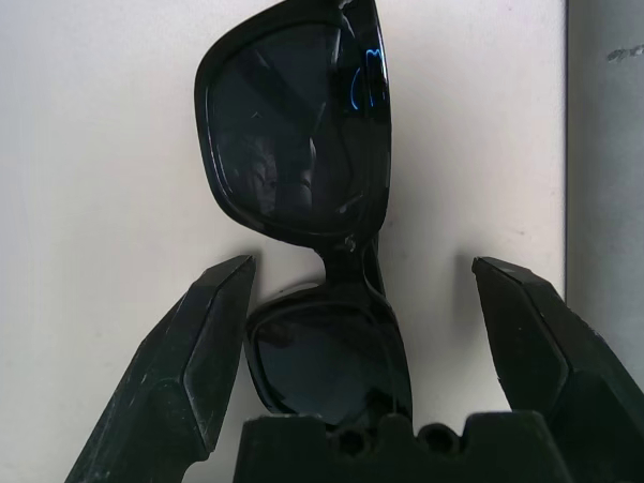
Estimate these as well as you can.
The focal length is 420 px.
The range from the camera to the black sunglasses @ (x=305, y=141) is 11.5 centimeters.
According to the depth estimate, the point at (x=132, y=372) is 7.6 centimeters from the camera.
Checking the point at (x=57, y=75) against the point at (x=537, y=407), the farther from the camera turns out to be the point at (x=57, y=75).
